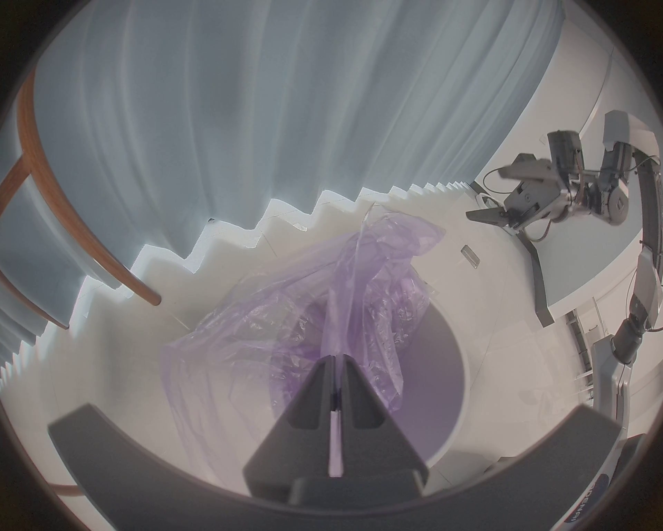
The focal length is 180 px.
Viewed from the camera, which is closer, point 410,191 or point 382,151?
point 382,151

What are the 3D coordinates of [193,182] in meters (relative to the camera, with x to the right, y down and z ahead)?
(-0.294, -0.177, 0.303)

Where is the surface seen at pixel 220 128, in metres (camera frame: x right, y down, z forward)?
(-0.194, -0.241, 0.236)

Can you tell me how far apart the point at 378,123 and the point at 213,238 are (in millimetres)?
563

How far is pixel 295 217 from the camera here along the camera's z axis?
1.842ft

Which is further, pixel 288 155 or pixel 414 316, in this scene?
pixel 288 155

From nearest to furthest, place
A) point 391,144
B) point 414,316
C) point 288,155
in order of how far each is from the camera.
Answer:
point 414,316, point 288,155, point 391,144

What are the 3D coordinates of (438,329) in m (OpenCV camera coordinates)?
(0.138, 0.082, 0.204)

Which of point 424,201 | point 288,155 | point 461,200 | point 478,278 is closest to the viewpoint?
point 288,155

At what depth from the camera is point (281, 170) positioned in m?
0.441

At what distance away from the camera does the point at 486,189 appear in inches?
58.29

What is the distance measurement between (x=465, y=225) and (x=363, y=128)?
928mm

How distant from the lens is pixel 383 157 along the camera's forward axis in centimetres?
58.2

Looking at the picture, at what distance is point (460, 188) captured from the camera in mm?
1387

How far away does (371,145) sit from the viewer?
0.477 metres

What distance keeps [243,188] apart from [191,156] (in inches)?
5.08

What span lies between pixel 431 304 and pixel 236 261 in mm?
426

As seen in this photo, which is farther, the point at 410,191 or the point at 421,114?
the point at 410,191

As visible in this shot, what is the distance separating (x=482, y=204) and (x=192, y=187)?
78.01 inches

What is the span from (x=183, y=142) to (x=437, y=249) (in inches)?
34.88

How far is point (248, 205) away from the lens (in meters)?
0.382

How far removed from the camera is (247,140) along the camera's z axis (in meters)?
0.256

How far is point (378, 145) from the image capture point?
47.2cm
